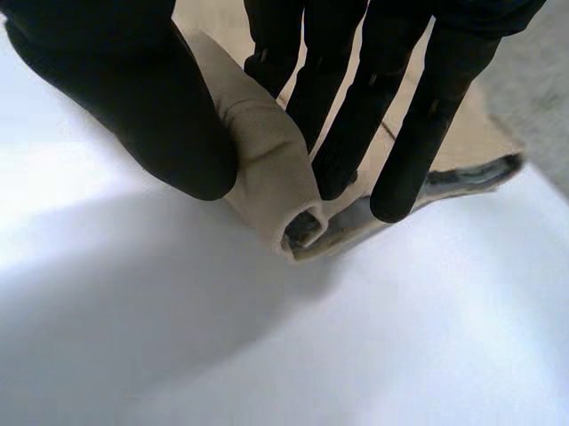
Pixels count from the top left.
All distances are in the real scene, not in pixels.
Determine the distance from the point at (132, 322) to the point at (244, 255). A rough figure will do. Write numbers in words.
Fifty-two millimetres
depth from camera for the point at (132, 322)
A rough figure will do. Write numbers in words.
One hundred nineteen millimetres
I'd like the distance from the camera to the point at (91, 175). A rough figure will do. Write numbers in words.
One hundred forty-one millimetres
